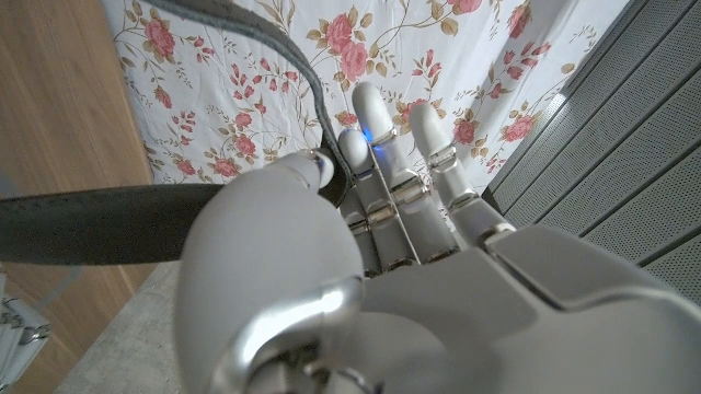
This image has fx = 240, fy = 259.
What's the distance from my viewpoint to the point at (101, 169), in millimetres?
533 millimetres.
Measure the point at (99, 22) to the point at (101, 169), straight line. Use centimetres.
26.5 centimetres.
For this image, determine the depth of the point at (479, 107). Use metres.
0.494 metres.
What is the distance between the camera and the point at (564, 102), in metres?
1.293 metres.
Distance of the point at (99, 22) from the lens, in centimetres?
45.4 centimetres.
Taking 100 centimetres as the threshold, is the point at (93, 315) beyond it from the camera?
No.
